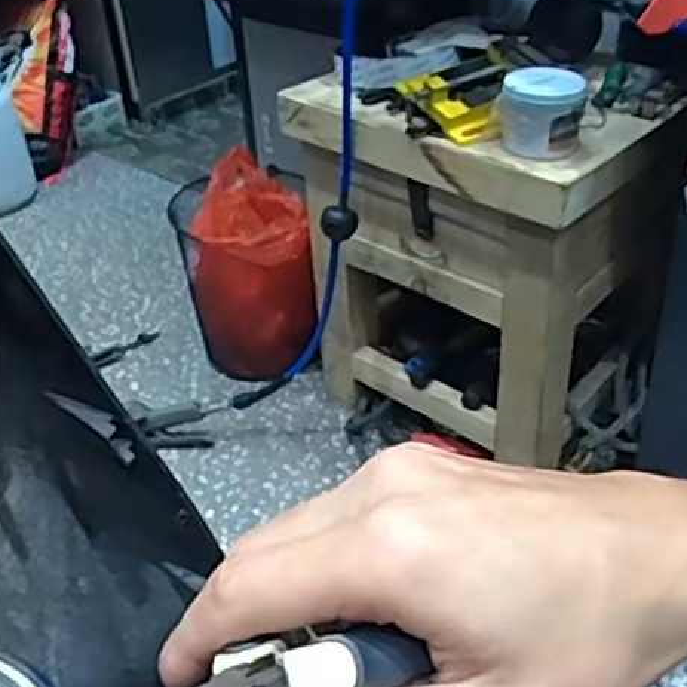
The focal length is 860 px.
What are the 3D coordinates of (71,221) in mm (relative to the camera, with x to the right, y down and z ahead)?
(-634, -286, 2052)

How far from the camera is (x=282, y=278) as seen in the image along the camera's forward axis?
1490 millimetres

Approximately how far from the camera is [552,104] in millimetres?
1025

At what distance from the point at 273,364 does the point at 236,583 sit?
4.580ft

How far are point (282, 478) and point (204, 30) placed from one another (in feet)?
4.317

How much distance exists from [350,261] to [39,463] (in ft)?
3.434

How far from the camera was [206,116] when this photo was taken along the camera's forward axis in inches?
93.95

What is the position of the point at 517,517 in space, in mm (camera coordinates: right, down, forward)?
(45, 45, 224)

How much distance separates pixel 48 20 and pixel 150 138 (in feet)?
1.345

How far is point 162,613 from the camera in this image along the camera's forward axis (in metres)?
0.336

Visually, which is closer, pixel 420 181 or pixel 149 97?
pixel 420 181

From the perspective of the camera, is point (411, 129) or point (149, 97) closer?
point (411, 129)

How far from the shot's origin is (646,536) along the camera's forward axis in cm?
23.3

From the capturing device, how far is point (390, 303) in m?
1.542

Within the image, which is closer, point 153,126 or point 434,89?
point 434,89

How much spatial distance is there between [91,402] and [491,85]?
3.269 feet

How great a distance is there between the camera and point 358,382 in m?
1.516

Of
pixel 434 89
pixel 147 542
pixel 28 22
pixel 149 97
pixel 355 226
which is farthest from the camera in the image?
pixel 149 97

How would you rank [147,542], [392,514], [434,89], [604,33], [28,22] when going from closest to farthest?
[392,514]
[147,542]
[434,89]
[604,33]
[28,22]

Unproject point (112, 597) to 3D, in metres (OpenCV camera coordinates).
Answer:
(-0.088, 0.097, 0.339)

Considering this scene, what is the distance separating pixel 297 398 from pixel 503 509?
1400 mm

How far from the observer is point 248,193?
154.3 centimetres

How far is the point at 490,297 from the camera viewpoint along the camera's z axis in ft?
3.999
